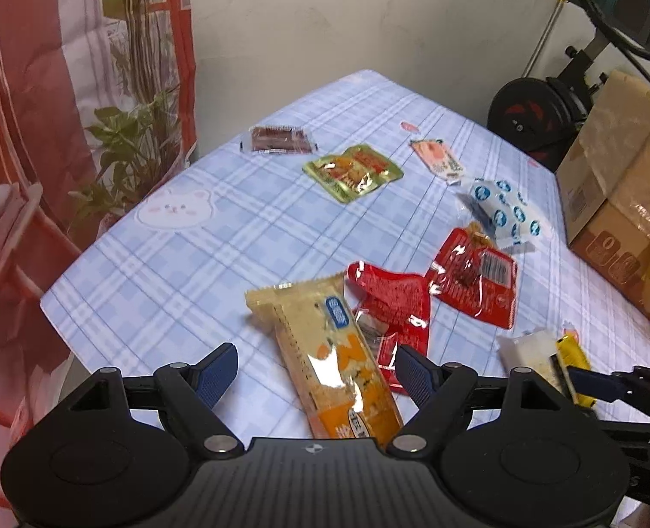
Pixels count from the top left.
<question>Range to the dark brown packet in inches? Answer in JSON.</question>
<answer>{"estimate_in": 11.2}</answer>
